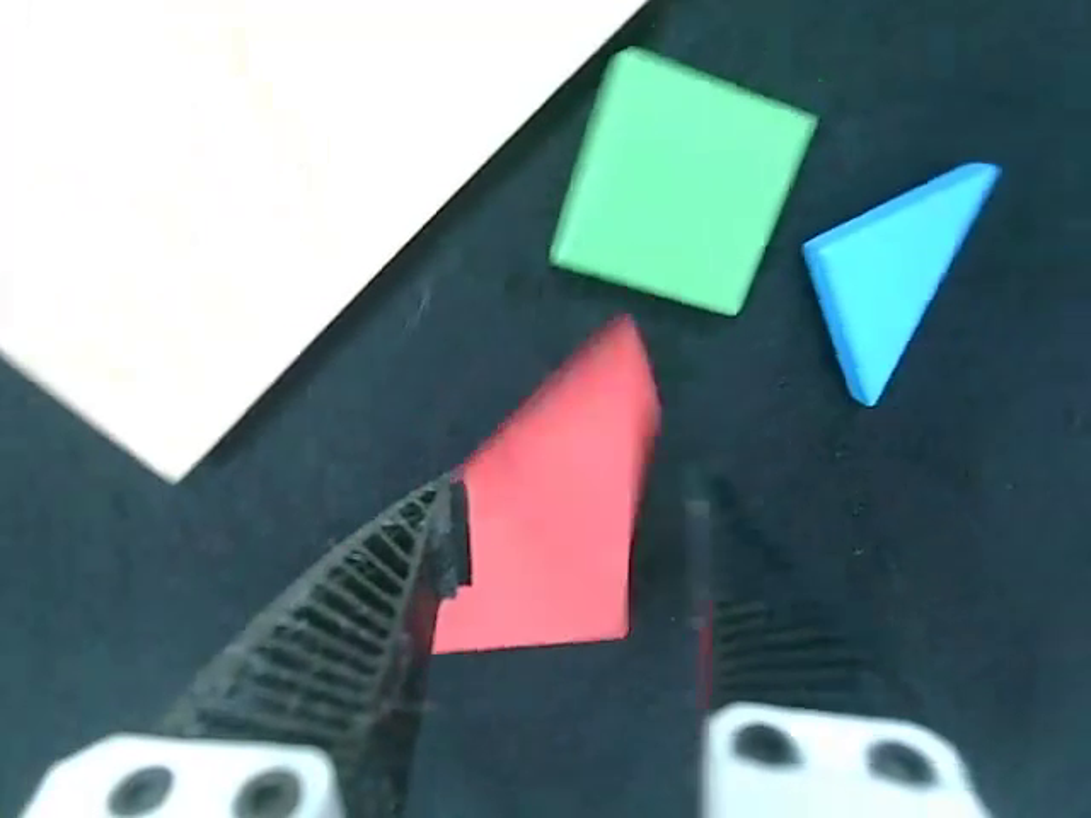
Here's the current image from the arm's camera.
Please work out how wide the green square is. Reply in plain English.
Answer:
Just about 3.7 centimetres.
